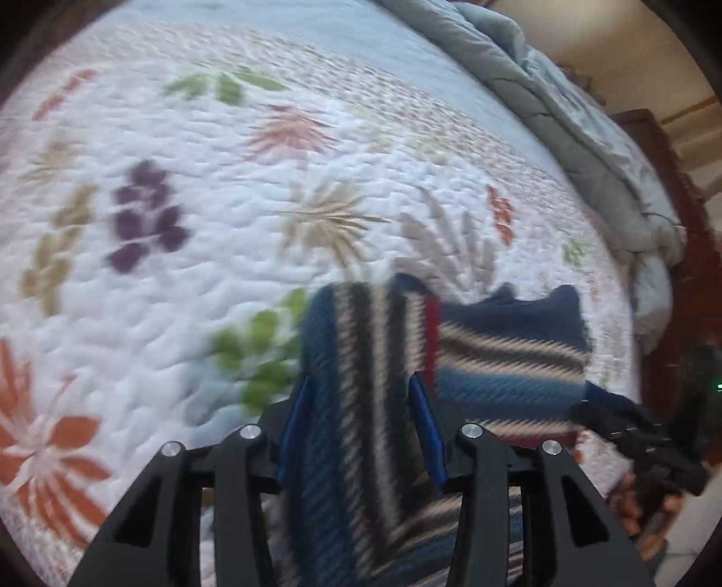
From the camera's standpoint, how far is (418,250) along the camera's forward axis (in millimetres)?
240

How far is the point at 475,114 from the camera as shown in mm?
414

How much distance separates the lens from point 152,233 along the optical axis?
0.475 feet

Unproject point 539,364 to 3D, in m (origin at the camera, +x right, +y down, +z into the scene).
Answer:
(0.130, 0.042, 0.169)

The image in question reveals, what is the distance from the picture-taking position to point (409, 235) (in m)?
0.24

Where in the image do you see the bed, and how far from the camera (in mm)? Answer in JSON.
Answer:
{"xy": [181, 203], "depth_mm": 159}

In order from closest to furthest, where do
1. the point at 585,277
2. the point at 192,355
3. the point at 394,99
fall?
1. the point at 192,355
2. the point at 394,99
3. the point at 585,277

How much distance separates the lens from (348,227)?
217 millimetres

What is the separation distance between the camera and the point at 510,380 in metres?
0.16

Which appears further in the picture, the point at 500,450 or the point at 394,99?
the point at 394,99

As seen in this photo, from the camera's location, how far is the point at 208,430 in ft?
0.45

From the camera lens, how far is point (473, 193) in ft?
1.03

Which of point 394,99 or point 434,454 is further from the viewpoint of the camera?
point 394,99

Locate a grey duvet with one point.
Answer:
(587, 136)

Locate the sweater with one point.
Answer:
[361,361]

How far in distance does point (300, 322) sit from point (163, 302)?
0.09 metres

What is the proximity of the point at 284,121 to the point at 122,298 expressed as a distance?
21.1cm

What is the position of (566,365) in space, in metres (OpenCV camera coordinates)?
(0.161, 0.046, 0.170)

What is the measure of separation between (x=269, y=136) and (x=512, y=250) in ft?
1.03

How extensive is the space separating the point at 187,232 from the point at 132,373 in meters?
0.10
